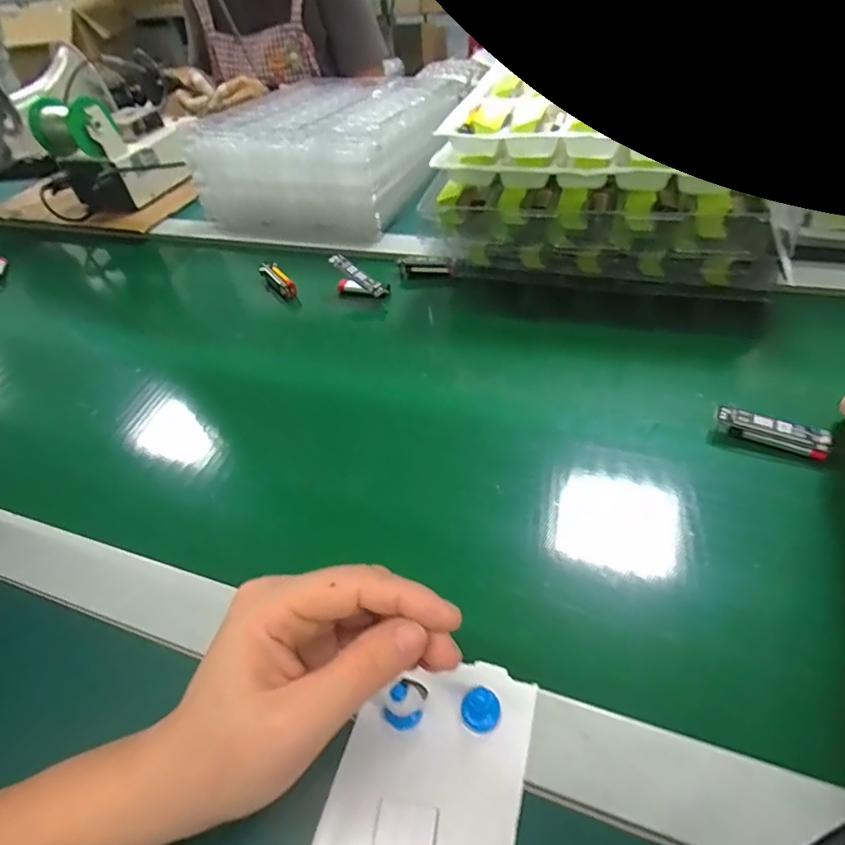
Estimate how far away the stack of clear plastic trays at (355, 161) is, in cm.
69.1
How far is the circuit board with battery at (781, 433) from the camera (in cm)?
34.4
